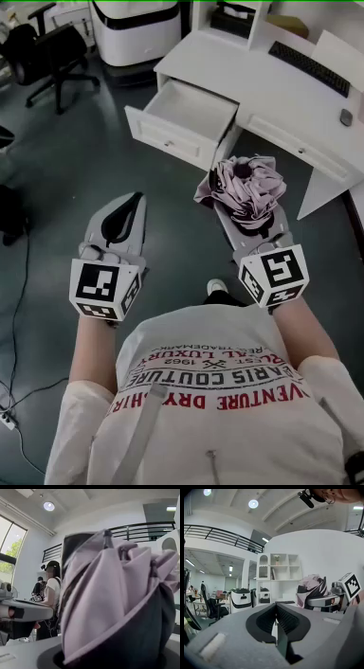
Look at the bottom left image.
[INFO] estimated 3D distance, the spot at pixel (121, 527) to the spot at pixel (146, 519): 3.2 ft
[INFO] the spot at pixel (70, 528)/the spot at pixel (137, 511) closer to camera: the spot at pixel (137, 511)
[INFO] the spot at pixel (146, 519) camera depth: 8.7 ft
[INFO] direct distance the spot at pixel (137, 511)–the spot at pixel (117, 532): 4.1 ft
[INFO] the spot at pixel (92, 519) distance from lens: 12.4 ft
